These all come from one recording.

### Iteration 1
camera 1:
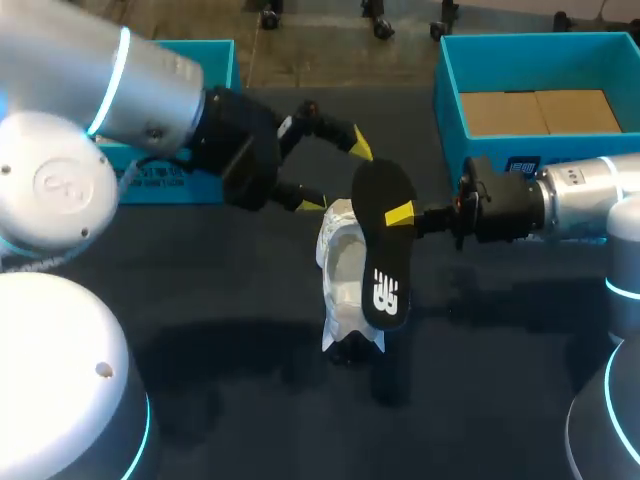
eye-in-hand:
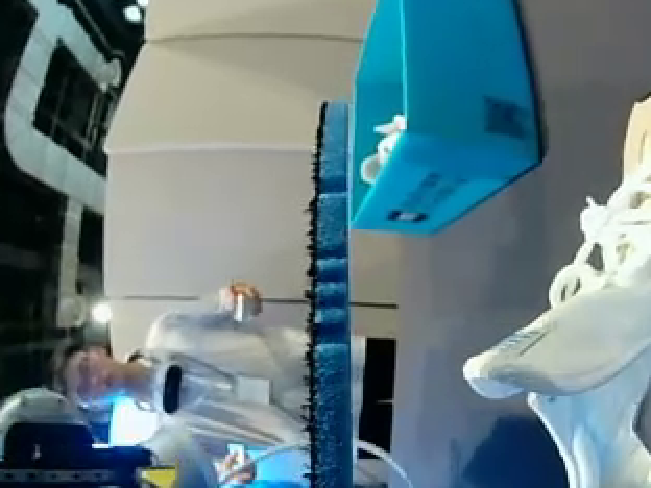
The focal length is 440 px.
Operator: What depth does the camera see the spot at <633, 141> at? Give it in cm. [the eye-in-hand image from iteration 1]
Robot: 19.3 centimetres
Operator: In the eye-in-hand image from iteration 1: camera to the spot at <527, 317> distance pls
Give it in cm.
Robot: 40.4 centimetres

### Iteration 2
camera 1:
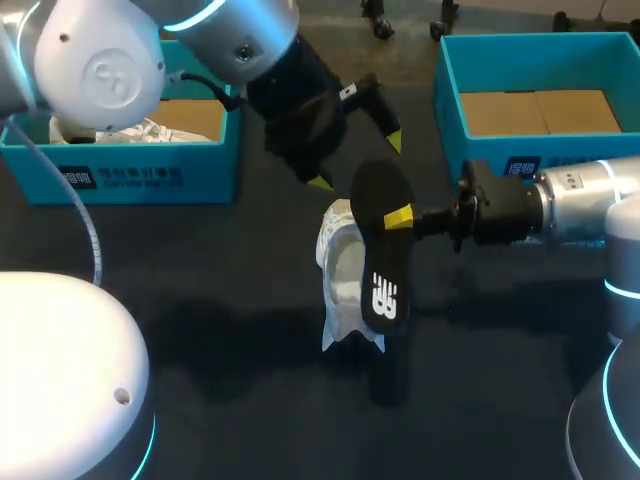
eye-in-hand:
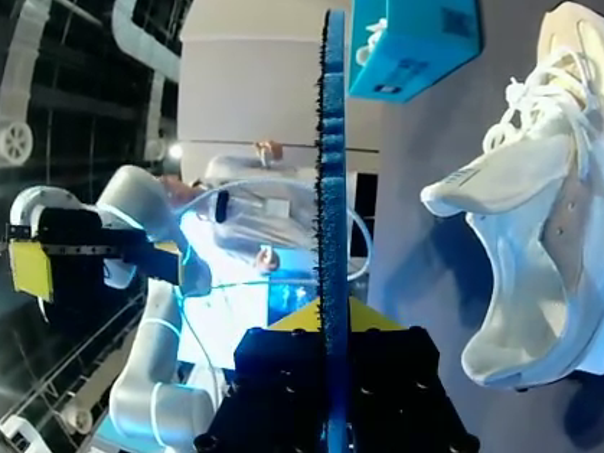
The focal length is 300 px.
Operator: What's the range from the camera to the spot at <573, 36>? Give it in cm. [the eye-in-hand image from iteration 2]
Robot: 10.8 centimetres
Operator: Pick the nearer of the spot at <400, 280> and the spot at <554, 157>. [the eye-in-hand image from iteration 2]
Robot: the spot at <554, 157>
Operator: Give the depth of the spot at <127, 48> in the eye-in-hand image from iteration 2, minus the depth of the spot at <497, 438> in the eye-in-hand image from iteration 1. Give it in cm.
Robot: 391.1 centimetres
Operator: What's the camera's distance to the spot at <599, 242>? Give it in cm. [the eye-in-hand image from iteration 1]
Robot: 18.3 centimetres
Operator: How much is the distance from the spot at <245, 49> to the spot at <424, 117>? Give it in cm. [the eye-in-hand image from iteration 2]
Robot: 152.7 centimetres
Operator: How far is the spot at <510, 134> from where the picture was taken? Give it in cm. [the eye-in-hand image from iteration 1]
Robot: 39.9 centimetres
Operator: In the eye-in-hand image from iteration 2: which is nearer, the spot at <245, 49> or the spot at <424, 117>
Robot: the spot at <424, 117>
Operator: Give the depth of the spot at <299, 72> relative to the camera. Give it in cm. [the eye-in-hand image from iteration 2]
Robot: 169.4 centimetres
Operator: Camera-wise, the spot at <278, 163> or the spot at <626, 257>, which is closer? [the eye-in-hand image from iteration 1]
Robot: the spot at <626, 257>
